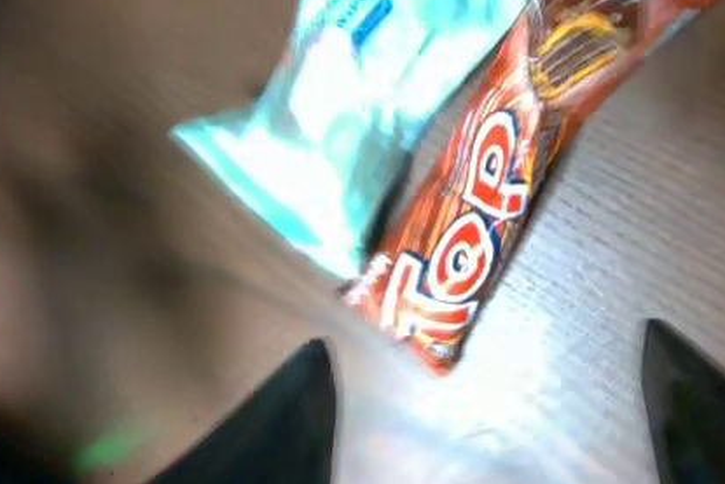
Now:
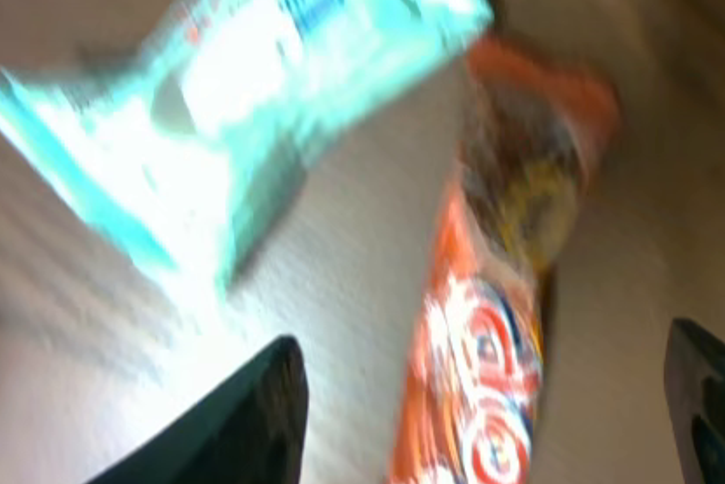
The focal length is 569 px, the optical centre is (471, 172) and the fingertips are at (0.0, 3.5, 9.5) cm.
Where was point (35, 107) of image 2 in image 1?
[216, 137]
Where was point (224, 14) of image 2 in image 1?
[307, 42]
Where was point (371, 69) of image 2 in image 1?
[423, 58]
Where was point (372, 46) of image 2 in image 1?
[420, 39]
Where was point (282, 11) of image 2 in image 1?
[340, 27]
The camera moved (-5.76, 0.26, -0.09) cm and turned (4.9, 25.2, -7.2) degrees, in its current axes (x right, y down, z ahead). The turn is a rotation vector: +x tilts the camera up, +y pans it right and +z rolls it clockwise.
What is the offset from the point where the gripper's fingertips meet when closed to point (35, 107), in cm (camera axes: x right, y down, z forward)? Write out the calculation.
Match in image 1: (216, 137)
Lens distortion: small
Corrected for the turn = (216, 137) rotated by (-4.9, -25.2, 7.2) degrees = (-181, 118)
Disparity in x = -181 - 35 = -216 px
Pixels from centre = -181 - 471 = -652 px
Depth = (focal length · move right - pixels from centre · move ahead) / disparity = (569 · (-5.76) - (-652) · (-0.09)) / (-216) = (-3277.44 - 58.68) / (-216) = -3336.12 / (-216) = 15.4 cm
Right of the camera = (x - centre x) · depth / focal length = (35 - 471) · 15.4 / 569 = -11.8 cm
Down from the camera = (y - centre y) · depth / focal length = (107 - 172) · 15.4 / 569 = -1.8 cm
From the fingertips = (right, down, depth) - fingertips = (-11.8, -1.8, 15.4) - (0.0, 3.5, 9.5) = (-11.8, -5.3, 5.9) cm
Between the fingers? no
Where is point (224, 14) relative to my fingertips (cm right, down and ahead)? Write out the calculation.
Match in image 1: (307, 42)
Lens distortion: small
Corrected for the turn = (307, 42) rotated by (-4.9, -25.2, 7.2) degrees = (2, 23)
Disparity in x = 2 - 224 = -222 px
Pixels from centre = 2 - 471 = -469 px
Depth = (focal length · move right - pixels from centre · move ahead) / disparity = (569 · (-5.76) - (-469) · (-0.09)) / (-222) = (-3277.44 - 42.21) / (-222) = -3319.65 / (-222) = 15.0 cm
Right of the camera = (x - centre x) · depth / focal length = (224 - 471) · 15.0 / 569 = -6.5 cm
Down from the camera = (y - centre y) · depth / focal length = (14 - 172) · 15.0 / 569 = -4.2 cm
From the fingertips = (right, down, depth) - fingertips = (-6.5, -4.2, 15.0) - (0.0, 3.5, 9.5) = (-6.5, -7.7, 5.5) cm
Between the fingers? no
